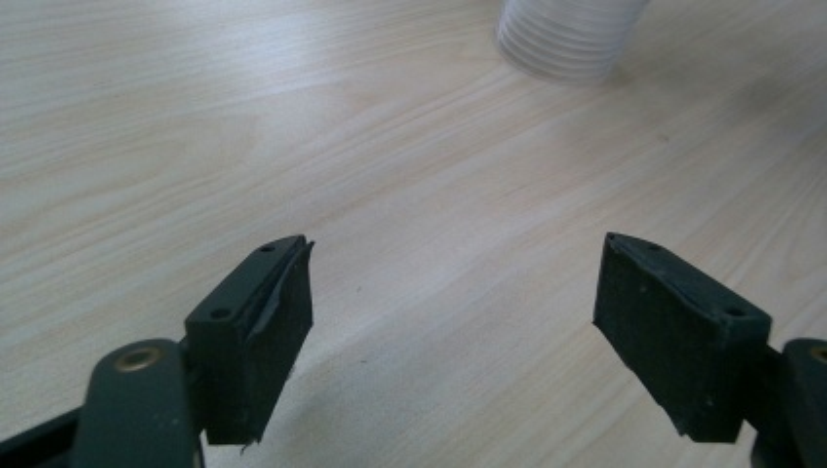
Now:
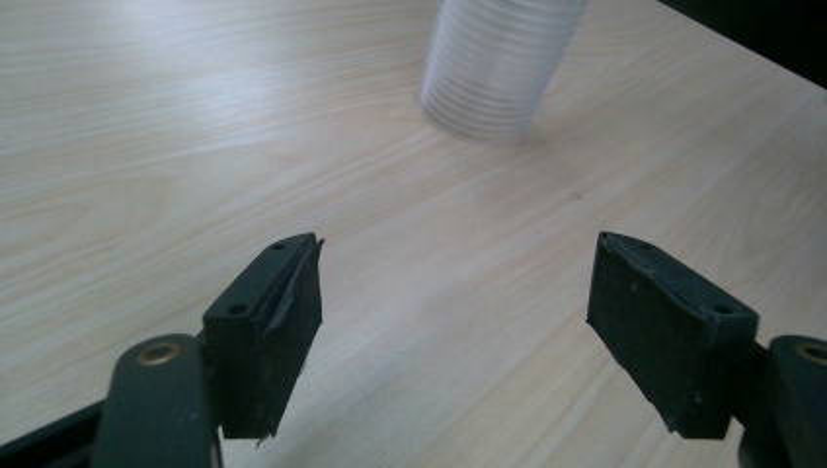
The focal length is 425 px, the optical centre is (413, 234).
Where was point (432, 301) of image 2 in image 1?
[515, 239]
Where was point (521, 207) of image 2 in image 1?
[604, 149]
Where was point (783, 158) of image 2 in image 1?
out of view
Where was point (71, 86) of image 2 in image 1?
[159, 29]
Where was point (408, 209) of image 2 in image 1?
[488, 149]
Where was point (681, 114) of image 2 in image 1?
[785, 48]
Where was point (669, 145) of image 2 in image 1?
[770, 84]
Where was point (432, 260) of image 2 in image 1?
[514, 199]
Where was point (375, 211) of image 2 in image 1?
[455, 150]
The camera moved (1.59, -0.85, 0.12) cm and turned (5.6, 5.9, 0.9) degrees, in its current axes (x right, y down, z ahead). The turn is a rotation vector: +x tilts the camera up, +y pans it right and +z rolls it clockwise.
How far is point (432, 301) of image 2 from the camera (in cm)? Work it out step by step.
Same point in image 1: (515, 239)
Lens distortion: small
Corrected for the turn = (515, 239) rotated by (-5.6, -5.9, -0.9) degrees = (470, 279)
Disparity in x = 470 − 432 = 38 px
Pixels from centre = 470 − 413 = 57 px
Depth = (focal length × move right − pixels from centre × move ahead) / disparity = (425 × 1.59 − 57 × 0.12) / 38 = (675.75 − 6.84) / 38 = 668.91 / 38 = 17.6 cm
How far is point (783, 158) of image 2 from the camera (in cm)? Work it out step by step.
Same point in image 1: out of view, so can't triangulate
Depth ≈ 30.9 cm
